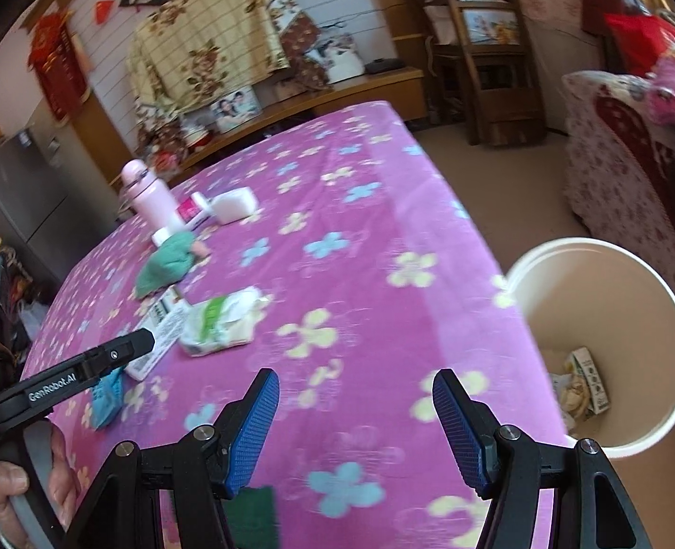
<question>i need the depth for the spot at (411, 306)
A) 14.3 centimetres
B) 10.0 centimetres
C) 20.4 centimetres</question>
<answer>C)</answer>
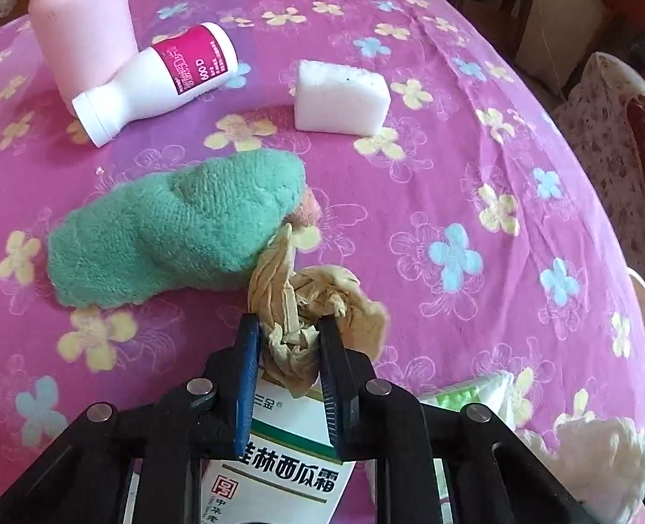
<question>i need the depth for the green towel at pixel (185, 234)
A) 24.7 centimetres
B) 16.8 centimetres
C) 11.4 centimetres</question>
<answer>C)</answer>
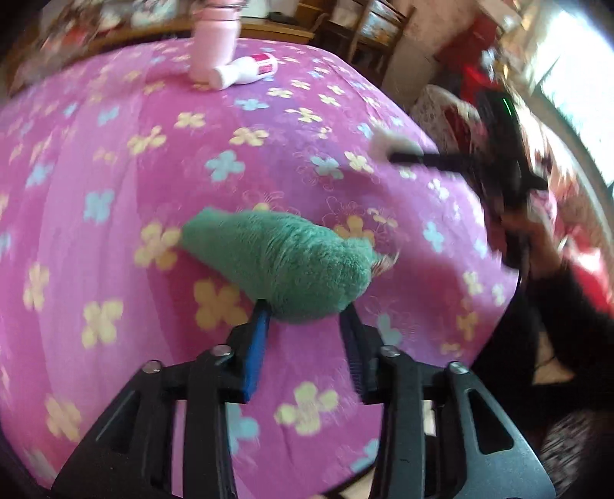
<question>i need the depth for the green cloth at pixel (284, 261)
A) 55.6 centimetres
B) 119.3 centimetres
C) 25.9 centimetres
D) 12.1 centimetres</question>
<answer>D)</answer>
